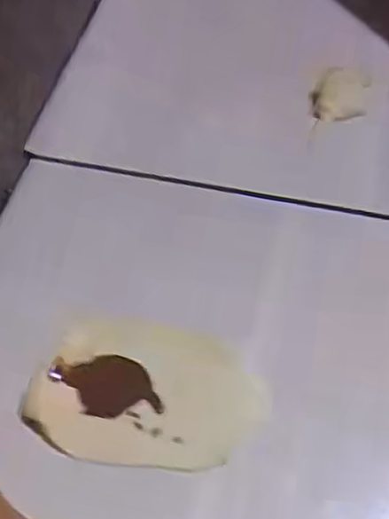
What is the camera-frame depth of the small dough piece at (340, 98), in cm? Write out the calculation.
Edges: (310, 94), (370, 94)
Physical span parallel to the image plane ≈ 5.7 cm
Span in pixels = 370 − 310 = 60 px
Focal length ≈ 670 px
Distance from the camera = focal length × physical span / span in pixels = 670 × 5.7 / 60 = 63.6 cm
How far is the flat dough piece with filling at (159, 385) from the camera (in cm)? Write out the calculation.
Edges: (36, 375), (263, 420)
Physical span parallel to the image plane ≈ 14.8 cm
Span in pixels = √((263 − 36)² + (420 − 375)²) = 231 px
Distance from the camera = focal length × physical span / span in pixels = 670 × 14.8 / 231 = 42.9 cm
